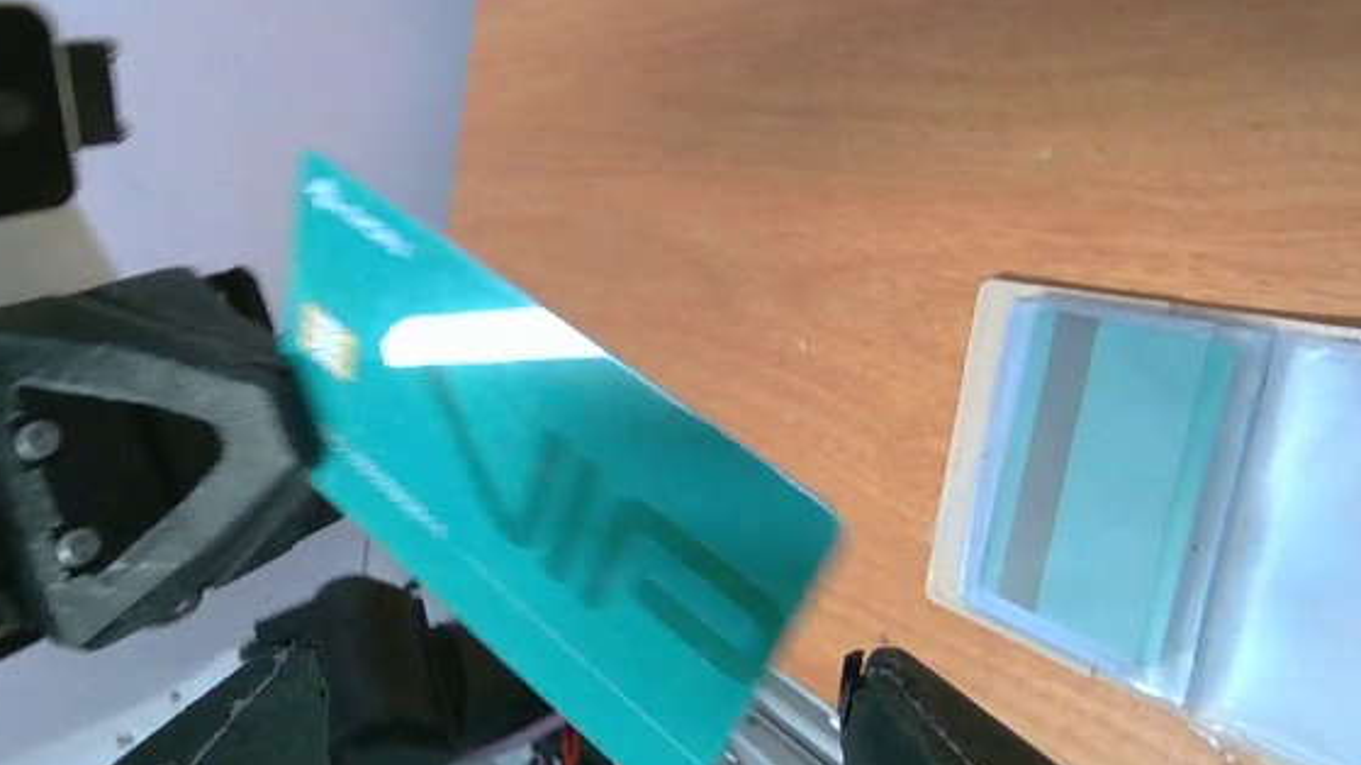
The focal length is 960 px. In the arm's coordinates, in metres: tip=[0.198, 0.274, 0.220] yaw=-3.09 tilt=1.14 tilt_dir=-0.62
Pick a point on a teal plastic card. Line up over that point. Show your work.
Teal plastic card: at (629, 559)
Going straight down, the gripper lands at: (730, 681)
Error right in the image ≈ -0.009 m
Error up in the image ≈ 0.012 m
Image right, in the arm's axes = (cos(yaw), sin(yaw)) = (cos(-3.09), sin(-3.09)) = (-0.999, -0.052)
Image up, in the arm's axes = (-sin(yaw), cos(yaw)) = (0.052, -0.999)
Move = error right * image right + error up * image up = -0.009 * (-0.999, -0.052) + 0.012 * (0.052, -0.999) = (0.010, -0.012) m
Goal = tip + move = (0.198, 0.274) + (0.010, -0.012) = (0.208, 0.262) m
Distance to move = sqrt(0.010^2 + (-0.012)^2) = 0.016 m
Lined up before the move (within 0.02 m)? 0.016 < 0.02, so yes
